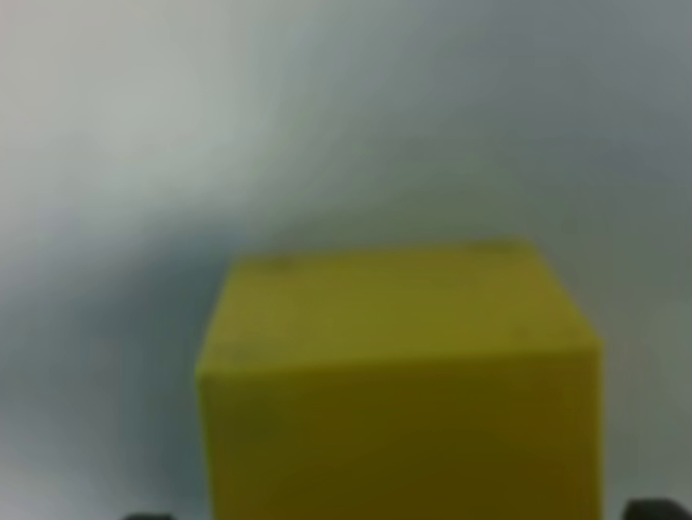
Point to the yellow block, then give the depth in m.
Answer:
[399, 443], 0.099 m

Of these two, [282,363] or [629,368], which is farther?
[629,368]

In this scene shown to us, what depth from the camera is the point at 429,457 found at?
9.9cm

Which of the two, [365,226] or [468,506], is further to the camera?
[365,226]

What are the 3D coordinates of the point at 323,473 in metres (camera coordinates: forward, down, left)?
(0.099, 0.021, 0.002)

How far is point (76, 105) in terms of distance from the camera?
13.0cm

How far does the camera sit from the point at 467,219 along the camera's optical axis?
13.4cm

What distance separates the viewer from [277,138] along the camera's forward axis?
0.131m

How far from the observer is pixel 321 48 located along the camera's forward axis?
12.8 centimetres

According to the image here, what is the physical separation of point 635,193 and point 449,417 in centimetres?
5.1

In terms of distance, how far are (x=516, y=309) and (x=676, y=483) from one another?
0.052 metres

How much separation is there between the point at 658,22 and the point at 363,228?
0.045 meters

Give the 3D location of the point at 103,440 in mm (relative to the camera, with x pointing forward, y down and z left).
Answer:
(141, 26, 34)

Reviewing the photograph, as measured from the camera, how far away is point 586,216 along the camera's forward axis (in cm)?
13.3

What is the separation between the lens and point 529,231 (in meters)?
0.134

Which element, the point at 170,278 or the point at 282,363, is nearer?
the point at 282,363

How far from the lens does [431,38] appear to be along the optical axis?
12.8 cm
